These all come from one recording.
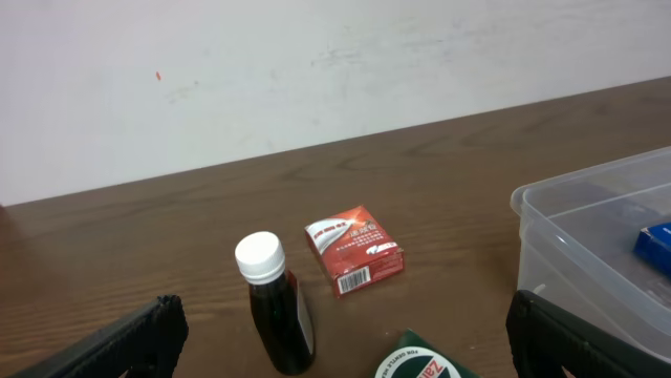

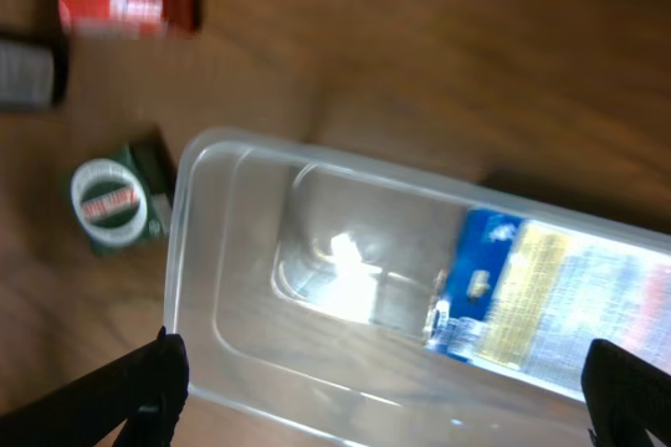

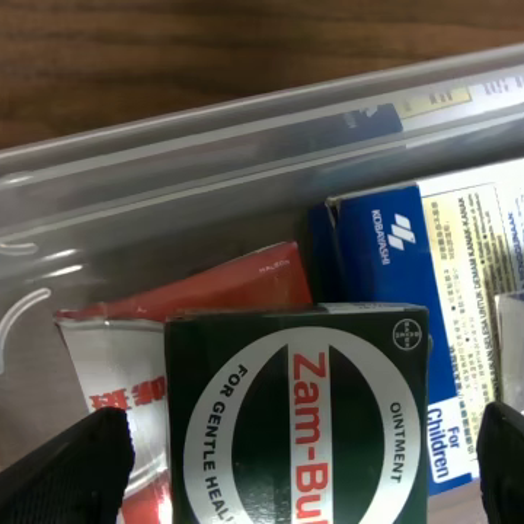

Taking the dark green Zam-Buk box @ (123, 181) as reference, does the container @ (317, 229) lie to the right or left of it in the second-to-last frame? right
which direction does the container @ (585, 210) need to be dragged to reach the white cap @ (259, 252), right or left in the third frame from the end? left
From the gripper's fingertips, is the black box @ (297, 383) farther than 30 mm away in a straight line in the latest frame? No
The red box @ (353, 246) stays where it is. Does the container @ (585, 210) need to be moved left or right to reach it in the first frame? left
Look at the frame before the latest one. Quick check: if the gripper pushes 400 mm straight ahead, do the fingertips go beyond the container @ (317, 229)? Yes
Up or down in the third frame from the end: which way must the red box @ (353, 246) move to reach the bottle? down
